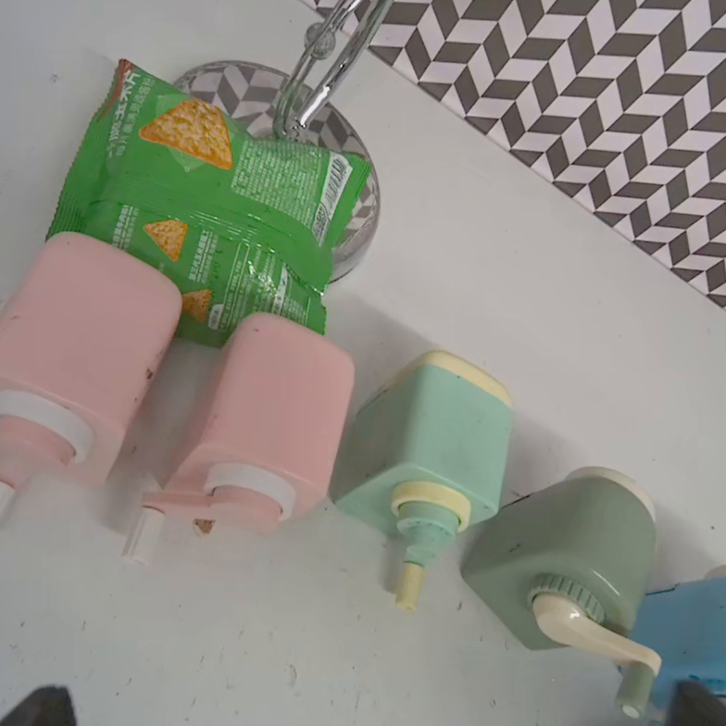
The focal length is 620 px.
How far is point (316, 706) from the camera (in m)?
0.29
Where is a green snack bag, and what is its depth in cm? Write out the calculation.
Position in the image: (212, 182)
Endpoints: (71, 166), (333, 272)
Apparent span = sqrt((333 - 71)^2 + (272 - 166)^2) = 283 px
True span ≈ 13.8 cm
Distance from the camera = focal length * true span / apparent span = 620 * 13.8 / 283 = 30.2 cm
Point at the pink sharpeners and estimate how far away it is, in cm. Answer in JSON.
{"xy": [76, 365], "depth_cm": 21.6}
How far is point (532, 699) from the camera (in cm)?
34.0
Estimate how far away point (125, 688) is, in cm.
25.7
